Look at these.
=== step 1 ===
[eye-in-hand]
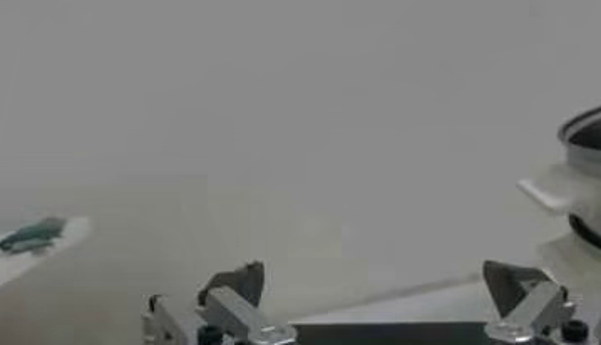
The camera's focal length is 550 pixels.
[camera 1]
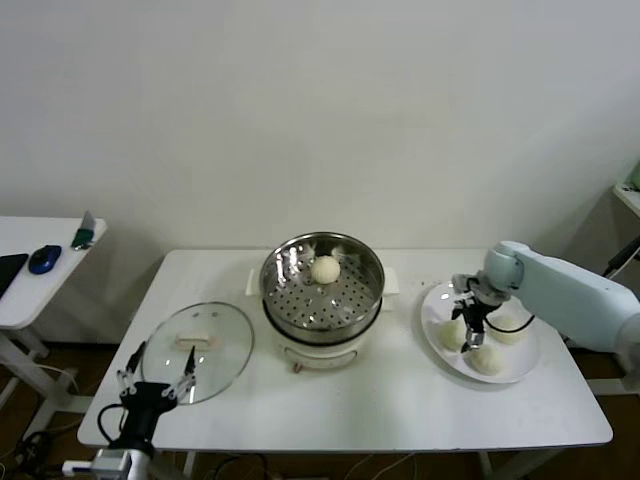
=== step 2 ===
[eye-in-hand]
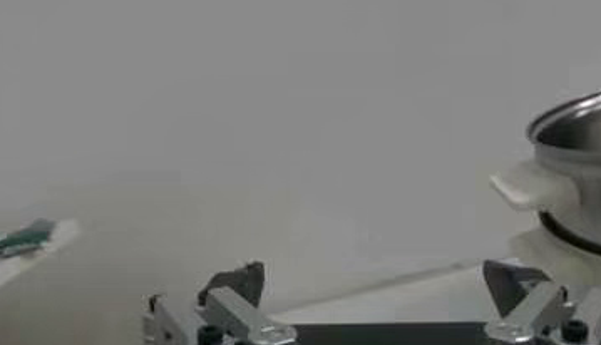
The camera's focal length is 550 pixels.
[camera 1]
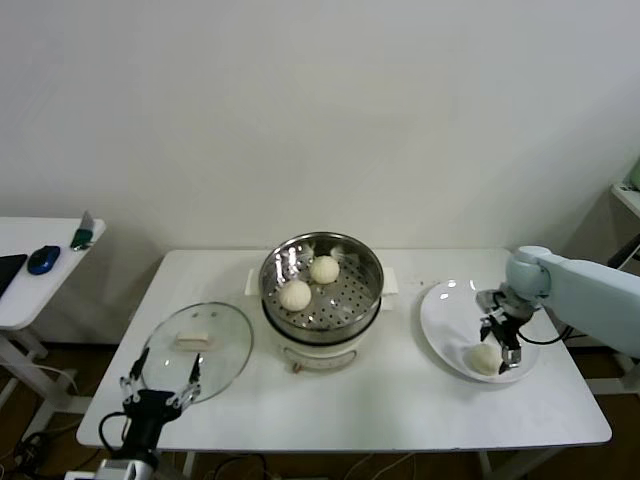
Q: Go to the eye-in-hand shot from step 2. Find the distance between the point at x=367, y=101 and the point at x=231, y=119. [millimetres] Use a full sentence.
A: The Euclidean distance from the point at x=367, y=101 to the point at x=231, y=119 measures 172 mm.
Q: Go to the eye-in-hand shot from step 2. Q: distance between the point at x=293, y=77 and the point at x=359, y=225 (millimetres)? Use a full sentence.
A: The distance from the point at x=293, y=77 to the point at x=359, y=225 is 212 mm.
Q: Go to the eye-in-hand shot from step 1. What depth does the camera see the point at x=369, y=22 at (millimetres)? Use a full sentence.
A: Seen from the camera, the point at x=369, y=22 lies at a depth of 650 mm.
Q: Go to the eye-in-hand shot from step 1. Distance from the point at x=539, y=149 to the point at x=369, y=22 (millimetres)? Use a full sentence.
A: As the crow flies, the point at x=369, y=22 to the point at x=539, y=149 is 270 mm.
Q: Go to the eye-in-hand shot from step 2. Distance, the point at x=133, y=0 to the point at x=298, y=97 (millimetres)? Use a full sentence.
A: distance from the point at x=133, y=0 to the point at x=298, y=97 is roughly 228 mm
